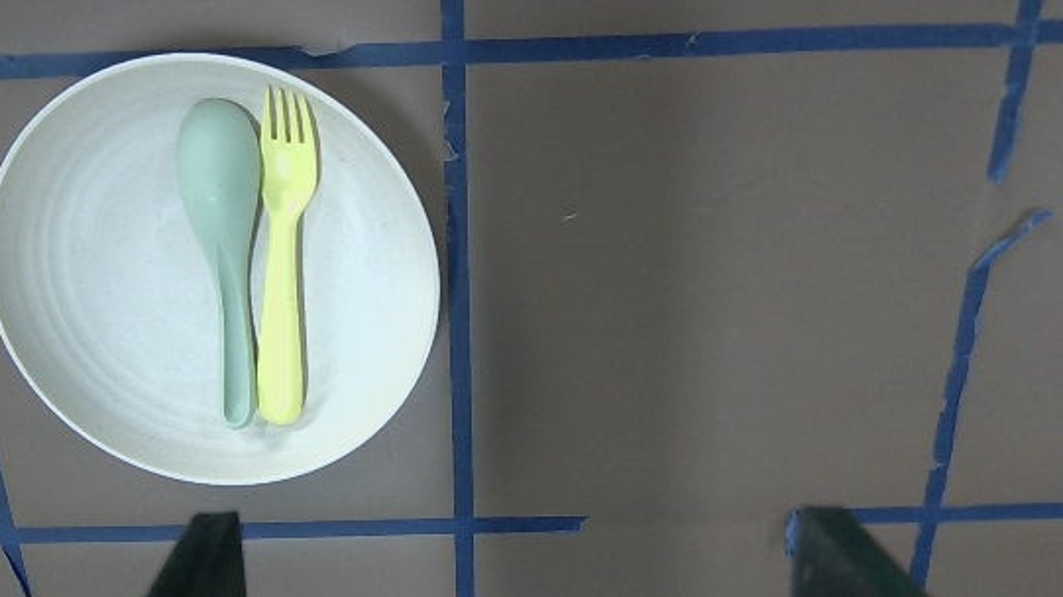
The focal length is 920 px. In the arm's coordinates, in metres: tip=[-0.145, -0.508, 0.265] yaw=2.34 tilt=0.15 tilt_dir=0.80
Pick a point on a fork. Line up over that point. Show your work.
Fork: pixel (287, 128)
Spot straight below the gripper: (484, 188)
Offset right in the image ≈ -0.082 m
Offset up in the image ≈ 0.030 m
Image right, in the arm's axes = (cos(yaw), sin(yaw)) = (cos(2.34), sin(2.34)) = (-0.696, 0.718)
Image up, in the arm's axes = (-sin(yaw), cos(yaw)) = (-0.718, -0.696)
Move = offset right × image right + offset up × image up = -0.082 × (-0.696, 0.718) + 0.030 × (-0.718, -0.696) = (0.036, -0.080) m
Goal = tip + move = (-0.145, -0.508) + (0.036, -0.080) = (-0.109, -0.588) m
Length of the move = √(0.036² + (-0.080)²) = 0.088 m
Lined up before the move (within 0.02 m)? 0.088 ≥ 0.02, so no
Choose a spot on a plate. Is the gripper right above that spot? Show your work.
Plate: pixel (101, 289)
Spot straight below the gripper: (484, 188)
Offset right in the image ≈ -0.178 m
Offset up in the image ≈ -0.043 m
Image right, in the arm's axes = (cos(yaw), sin(yaw)) = (cos(2.34), sin(2.34)) = (-0.696, 0.718)
Image up, in the arm's axes = (-sin(yaw), cos(yaw)) = (-0.718, -0.696)
Move = offset right × image right + offset up × image up = -0.178 × (-0.696, 0.718) + (-0.043) × (-0.718, -0.696) = (0.155, -0.098) m
Goal = tip + move = (-0.145, -0.508) + (0.155, -0.098) = (0.010, -0.606) m
Length of the move = √(0.155² + (-0.098)²) = 0.183 m
Lined up (within 0.02 m)? 0.183 ≥ 0.02, so no
